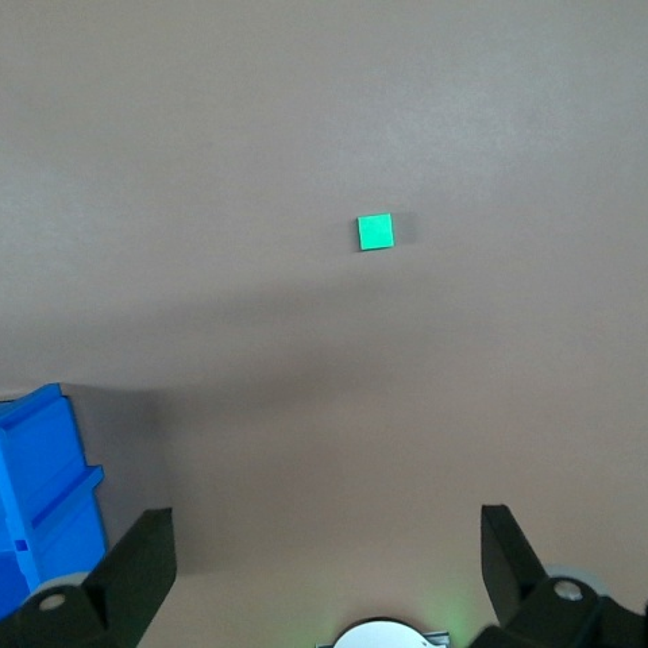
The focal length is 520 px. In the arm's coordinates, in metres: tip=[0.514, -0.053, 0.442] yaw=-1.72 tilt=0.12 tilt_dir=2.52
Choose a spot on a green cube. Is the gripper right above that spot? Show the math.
Green cube: pixel (375, 228)
Going straight down, the gripper lands at: (369, 292)
Offset right in the image ≈ 0.008 m
Offset up in the image ≈ 0.073 m
Image right, in the arm's axes = (cos(yaw), sin(yaw)) = (cos(-1.72), sin(-1.72)) = (-0.149, -0.989)
Image up, in the arm's axes = (-sin(yaw), cos(yaw)) = (0.989, -0.149)
Move = offset right × image right + offset up × image up = 0.008 × (-0.149, -0.989) + 0.073 × (0.989, -0.149) = (0.071, -0.019) m
New position = tip + move = (0.514, -0.053) + (0.071, -0.019) = (0.585, -0.072) m
Distance to move = √(0.071² + (-0.019)²) = 0.073 m
Lined up (within 0.02 m)? 0.073 ≥ 0.02, so no
